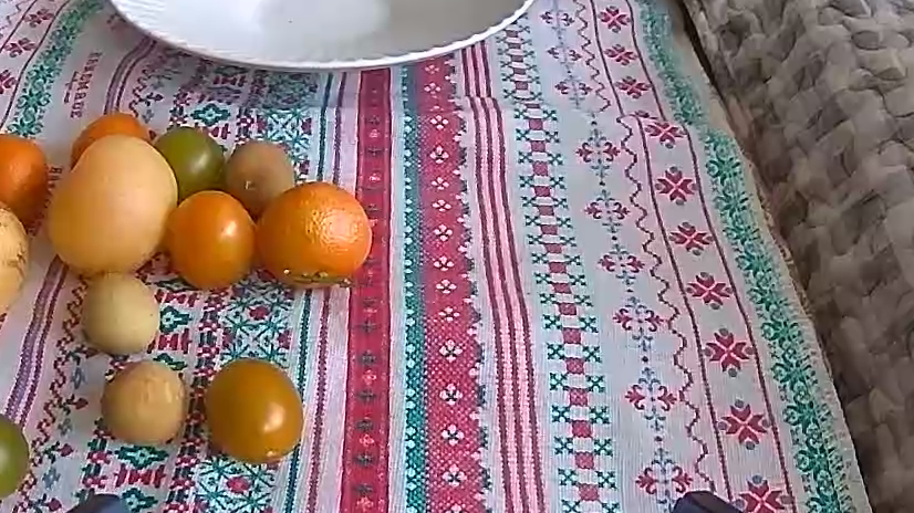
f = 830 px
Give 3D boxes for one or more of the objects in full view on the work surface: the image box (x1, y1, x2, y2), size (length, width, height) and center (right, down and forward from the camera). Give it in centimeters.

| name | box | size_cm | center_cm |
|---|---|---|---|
| small potato | [102, 360, 187, 447] | [2.4, 2.1, 1.6] | [-9.2, 4.5, 23.1] |
| orange tomato | [204, 359, 303, 464] | [2.9, 2.6, 1.6] | [-6.0, 4.7, 23.5] |
| small potato | [82, 273, 160, 355] | [2.4, 1.9, 1.6] | [-10.9, 2.0, 25.3] |
| orange tomato | [257, 182, 372, 286] | [3.8, 2.3, 2.9] | [-4.8, -0.4, 27.6] |
| orange tomato | [164, 190, 256, 290] | [3.0, 2.3, 2.3] | [-8.4, -0.4, 27.4] |

